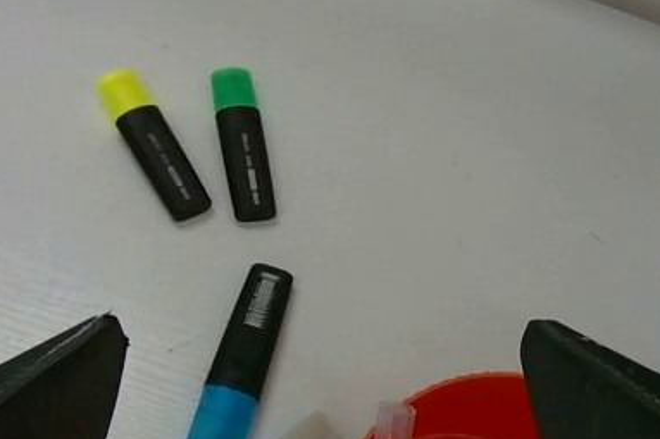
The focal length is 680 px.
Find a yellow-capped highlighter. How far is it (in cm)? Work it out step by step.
Pixel: (126, 98)
Edge pixels: (134, 155), (173, 133)
Span in the image = √((173 − 134)² + (155 − 133)²) = 45 px
Real span ≈ 2.5 cm
Depth = focal length × real span ÷ span in the image = 680 × 2.5 ÷ 45 = 37.8 cm
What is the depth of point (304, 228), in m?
0.39
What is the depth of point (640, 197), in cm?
44.5
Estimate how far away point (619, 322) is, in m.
0.39
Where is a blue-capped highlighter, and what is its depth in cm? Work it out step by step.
Pixel: (223, 417)
Edge pixels: (214, 356), (266, 373)
Span in the image = √((266 − 214)² + (373 − 356)²) = 55 px
Real span ≈ 2.6 cm
Depth = focal length × real span ÷ span in the image = 680 × 2.6 ÷ 55 = 32.1 cm
